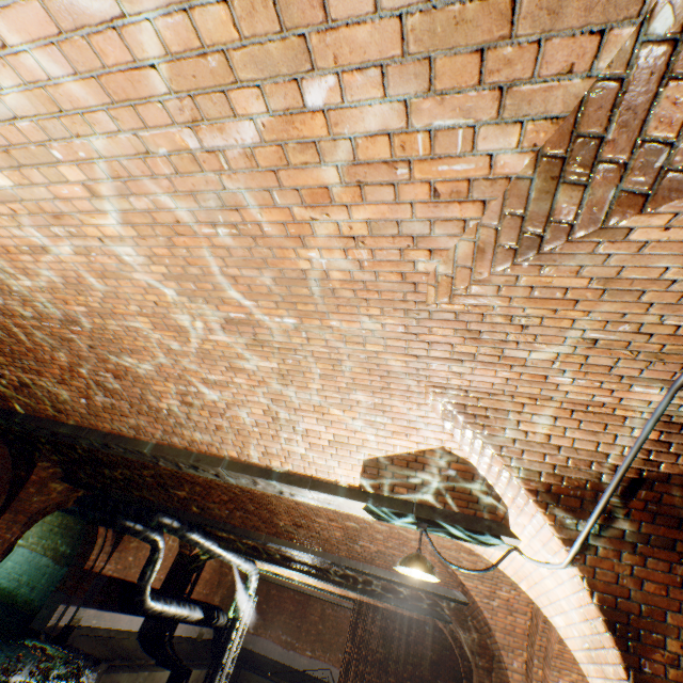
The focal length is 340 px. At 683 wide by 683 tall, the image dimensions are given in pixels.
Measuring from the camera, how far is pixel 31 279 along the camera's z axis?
3.13 meters

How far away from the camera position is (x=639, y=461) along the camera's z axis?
2.47 meters

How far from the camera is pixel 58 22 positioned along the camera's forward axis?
1.25m

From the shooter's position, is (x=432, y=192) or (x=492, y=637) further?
(x=492, y=637)

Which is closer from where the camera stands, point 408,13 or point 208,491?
point 408,13

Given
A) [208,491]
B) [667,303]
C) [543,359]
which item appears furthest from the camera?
[208,491]

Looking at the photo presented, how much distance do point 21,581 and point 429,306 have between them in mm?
20202

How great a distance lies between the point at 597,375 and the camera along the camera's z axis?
2164 mm

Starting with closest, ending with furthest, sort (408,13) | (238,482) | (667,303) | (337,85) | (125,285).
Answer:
(408,13) → (337,85) → (667,303) → (125,285) → (238,482)

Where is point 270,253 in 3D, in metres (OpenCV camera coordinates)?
(-0.43, -0.54, 2.09)

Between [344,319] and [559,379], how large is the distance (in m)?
1.50

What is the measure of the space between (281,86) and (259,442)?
11.9 feet

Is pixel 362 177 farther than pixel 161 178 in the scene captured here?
No

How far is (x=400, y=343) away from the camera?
2.44m

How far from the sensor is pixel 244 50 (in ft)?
3.91

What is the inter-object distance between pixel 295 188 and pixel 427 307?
40.9 inches

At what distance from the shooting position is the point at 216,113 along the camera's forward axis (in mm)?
1418

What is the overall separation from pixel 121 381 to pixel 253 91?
4044mm

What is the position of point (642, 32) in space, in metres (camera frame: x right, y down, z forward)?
(0.82, -0.84, 0.93)

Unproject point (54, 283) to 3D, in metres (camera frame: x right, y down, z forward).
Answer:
(-2.59, -0.53, 3.08)

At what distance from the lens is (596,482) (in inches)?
104

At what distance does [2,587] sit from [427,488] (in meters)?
19.4

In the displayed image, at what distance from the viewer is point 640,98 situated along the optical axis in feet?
3.31
